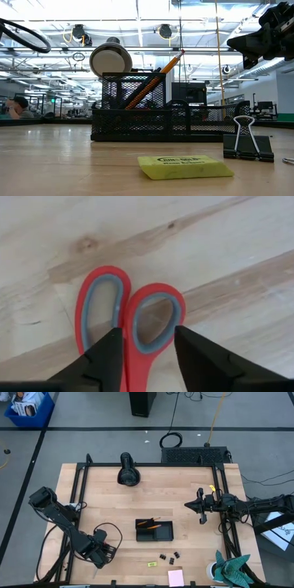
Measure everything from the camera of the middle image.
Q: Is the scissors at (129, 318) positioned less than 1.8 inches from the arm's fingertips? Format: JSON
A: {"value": true}
